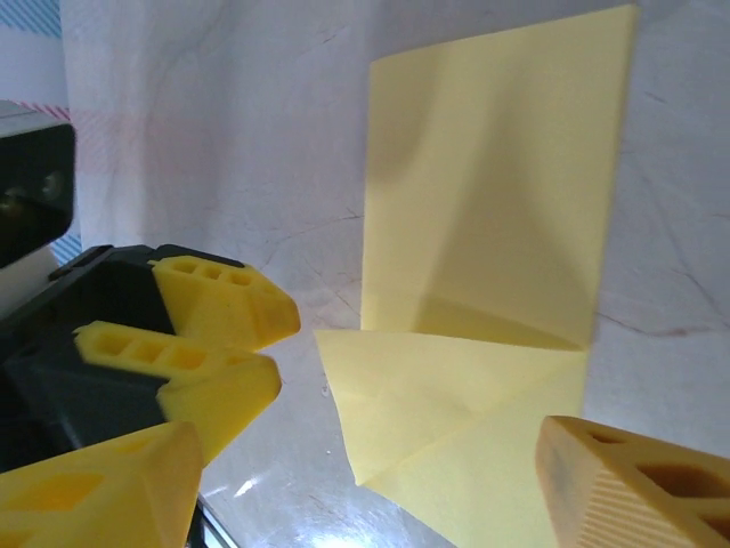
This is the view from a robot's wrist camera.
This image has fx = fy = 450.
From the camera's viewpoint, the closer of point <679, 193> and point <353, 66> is point <679, 193>.
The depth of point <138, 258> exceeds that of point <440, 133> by 2.6 centimetres.
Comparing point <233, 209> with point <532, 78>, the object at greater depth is point <233, 209>.
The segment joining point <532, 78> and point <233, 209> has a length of 19.6 centimetres.
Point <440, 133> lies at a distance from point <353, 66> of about 5.7 centimetres.
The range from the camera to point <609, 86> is 12.2 centimetres.
